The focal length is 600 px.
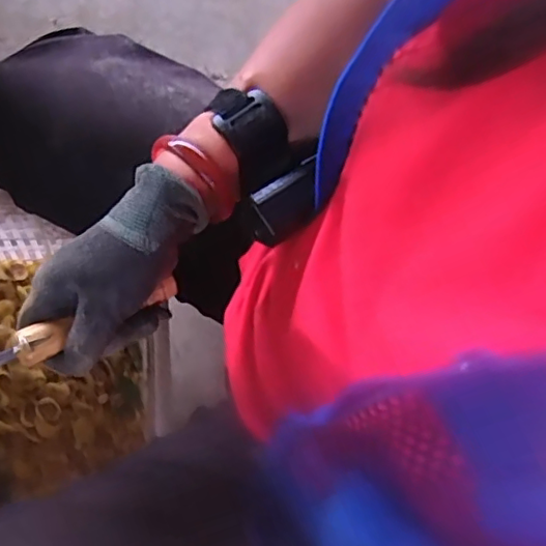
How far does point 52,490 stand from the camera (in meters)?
0.68

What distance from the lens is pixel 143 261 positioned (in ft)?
1.19

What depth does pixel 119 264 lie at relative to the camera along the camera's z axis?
355 mm

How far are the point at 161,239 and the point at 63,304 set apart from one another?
0.07m

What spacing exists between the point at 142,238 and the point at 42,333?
86 millimetres

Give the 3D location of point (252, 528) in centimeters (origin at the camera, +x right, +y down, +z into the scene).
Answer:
(-1.7, 17.2, 40.1)

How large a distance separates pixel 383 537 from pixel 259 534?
11.0 cm

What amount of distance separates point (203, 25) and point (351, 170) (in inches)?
31.13

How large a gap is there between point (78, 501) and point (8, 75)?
0.40 meters

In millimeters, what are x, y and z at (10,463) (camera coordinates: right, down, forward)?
(-316, 232, 661)

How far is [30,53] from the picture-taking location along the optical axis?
0.55 metres

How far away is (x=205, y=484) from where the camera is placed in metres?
0.42

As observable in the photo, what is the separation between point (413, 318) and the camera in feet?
0.96

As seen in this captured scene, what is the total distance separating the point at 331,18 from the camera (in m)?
0.39

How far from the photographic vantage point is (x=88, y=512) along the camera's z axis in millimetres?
398

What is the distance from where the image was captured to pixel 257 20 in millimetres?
1062

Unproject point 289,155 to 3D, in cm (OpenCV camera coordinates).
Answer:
(0.4, -7.1, 40.0)
